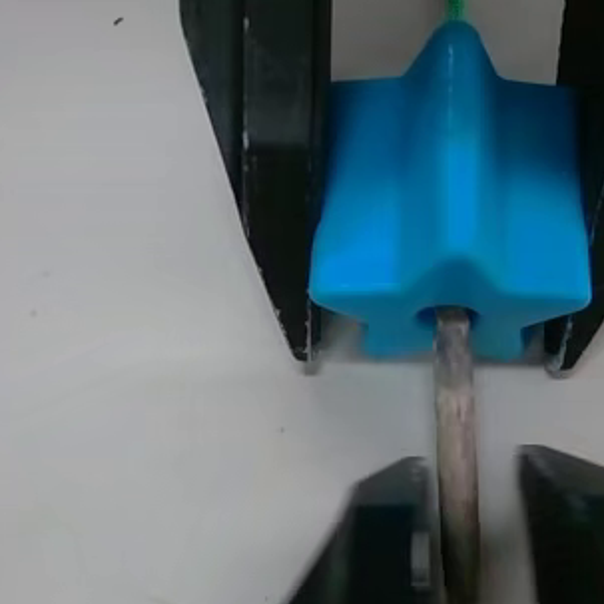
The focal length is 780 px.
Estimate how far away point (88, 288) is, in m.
0.109
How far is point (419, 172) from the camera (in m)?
0.089
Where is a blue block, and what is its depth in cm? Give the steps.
Position in the image: (451, 208)
Endpoints: (449, 304), (458, 23)
Size in the image = √((458 - 449)² + (304 - 23)²) = 281 px
Actual size ≈ 3.2 cm
Depth = focal length × actual size / size in the image = 780 × 3.2 / 281 = 8.9 cm
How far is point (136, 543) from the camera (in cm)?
9.9
